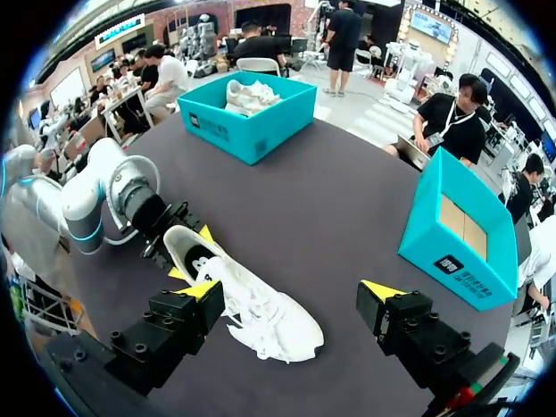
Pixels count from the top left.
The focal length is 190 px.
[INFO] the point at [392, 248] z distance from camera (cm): 34.4
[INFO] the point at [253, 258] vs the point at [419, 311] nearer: point at [419, 311]
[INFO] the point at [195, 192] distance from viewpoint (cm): 43.7
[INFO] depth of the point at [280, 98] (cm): 55.9
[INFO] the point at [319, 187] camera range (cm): 43.6
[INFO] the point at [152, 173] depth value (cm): 48.7
